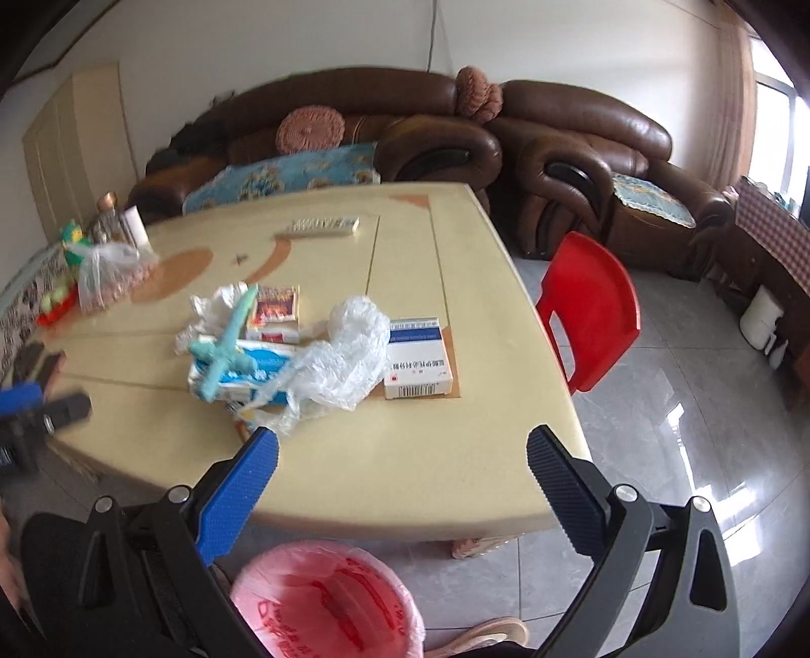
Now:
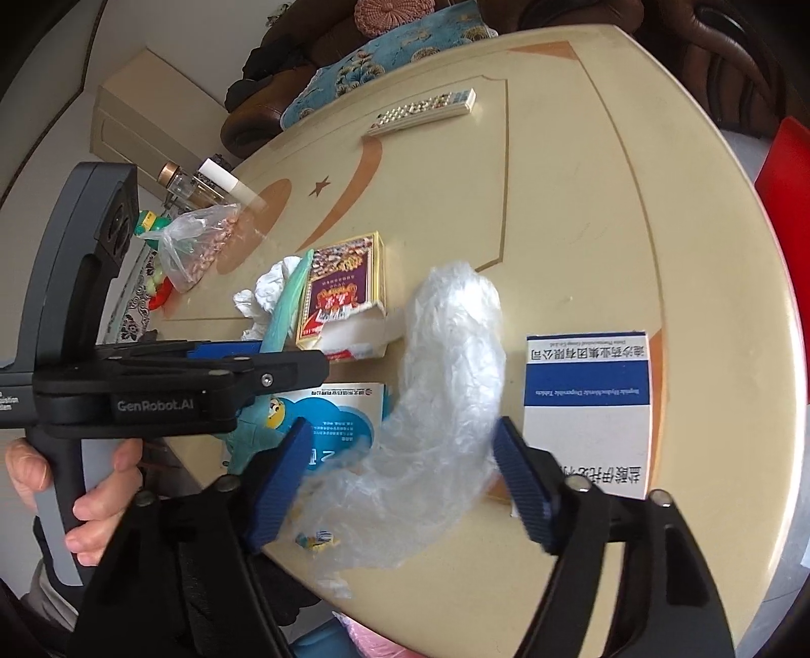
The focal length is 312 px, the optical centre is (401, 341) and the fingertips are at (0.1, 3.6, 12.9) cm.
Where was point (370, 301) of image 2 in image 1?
[294, 316]
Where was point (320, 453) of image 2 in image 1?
[267, 372]
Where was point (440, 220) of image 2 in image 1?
[331, 286]
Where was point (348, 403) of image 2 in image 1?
[283, 352]
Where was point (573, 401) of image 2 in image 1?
[407, 340]
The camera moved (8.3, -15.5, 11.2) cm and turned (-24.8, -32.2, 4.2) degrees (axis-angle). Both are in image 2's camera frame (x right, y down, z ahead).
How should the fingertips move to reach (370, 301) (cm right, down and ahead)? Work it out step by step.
In image 1: (294, 316)
Lens distortion: small
Corrected for the turn = (294, 316) rotated by (24.8, 32.2, -4.2) degrees = (468, 167)
Disparity in y = 167 - 301 = -134 px
Pixels from centre = 167 - 341 = -174 px
Depth = (focal length * move down - pixels from centre * move ahead) / disparity = (312 * (-15.5) - (-174) * 11.2) / (-134) = (-4836 - (-1948.8)) / (-134) = -2887.2 / (-134) = 21.5 cm
Right of the camera = (x - centre x) * depth / focal length = (370 - 401) * 21.5 / 312 = -2.1 cm
Down from the camera = (y - centre y) * depth / focal length = (301 - 341) * 21.5 / 312 = -2.8 cm
From the fingertips = (right, down, depth) - fingertips = (-2.1, -2.8, 21.5) - (0.1, 3.6, 12.9) = (-2.2, -6.4, 8.6) cm
Is that point where the fingertips would close? no
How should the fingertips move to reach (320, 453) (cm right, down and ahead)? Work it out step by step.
In image 1: (267, 372)
Lens distortion: small
Corrected for the turn = (267, 372) rotated by (24.8, 32.2, -4.2) degrees = (448, 235)
Disparity in y = 235 - 453 = -218 px
Pixels from centre = 235 - 341 = -106 px
Depth = (focal length * move down - pixels from centre * move ahead) / disparity = (312 * (-15.5) - (-106) * 11.2) / (-218) = (-4836 - (-1187.2)) / (-218) = -3648.8 / (-218) = 16.7 cm
Right of the camera ≈ -4.7 cm
Down from the camera ≈ 6.4 cm
From the fingertips = (right, down, depth) - fingertips = (-4.7, 6.4, 16.7) - (0.1, 3.6, 12.9) = (-4.8, 2.8, 3.8) cm
Is that point where the fingertips would close? no
